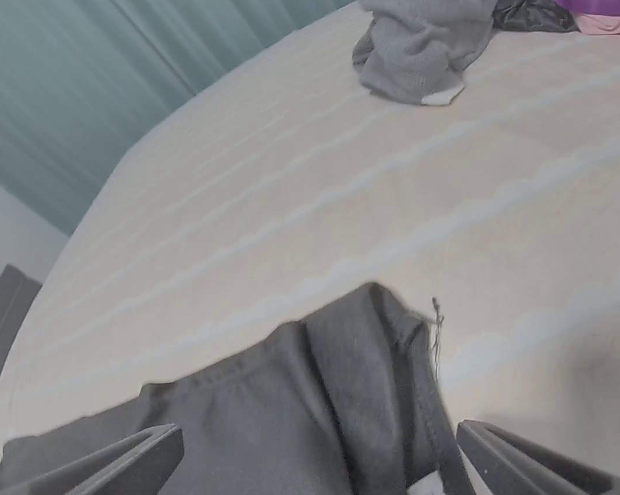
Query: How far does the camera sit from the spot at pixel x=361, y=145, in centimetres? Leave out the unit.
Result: 26
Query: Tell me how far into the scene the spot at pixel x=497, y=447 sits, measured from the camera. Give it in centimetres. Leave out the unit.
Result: 6
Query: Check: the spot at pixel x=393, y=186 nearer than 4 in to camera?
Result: no
